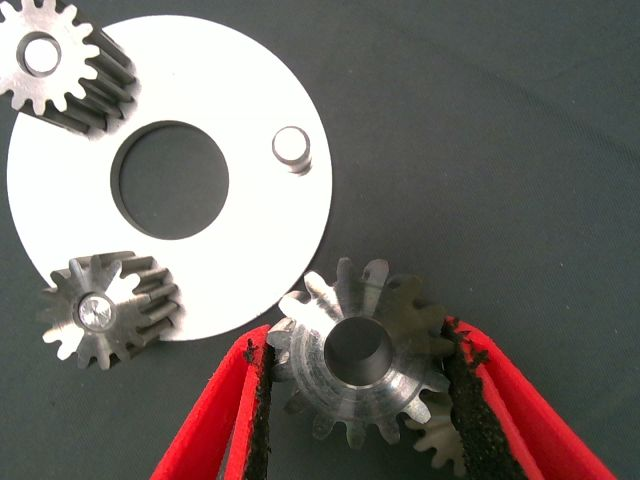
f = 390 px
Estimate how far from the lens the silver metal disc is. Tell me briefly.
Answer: The z-distance from the camera to the silver metal disc is 16.4 cm.
